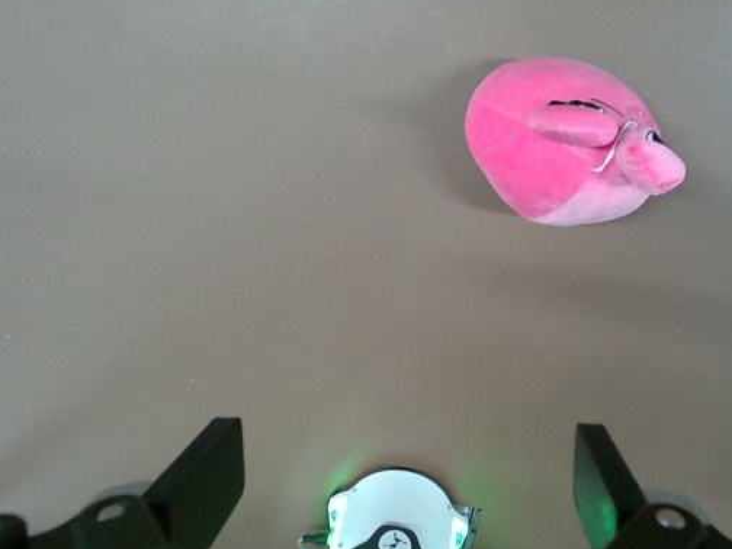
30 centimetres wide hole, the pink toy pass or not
yes

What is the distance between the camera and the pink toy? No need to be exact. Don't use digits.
forty-two centimetres

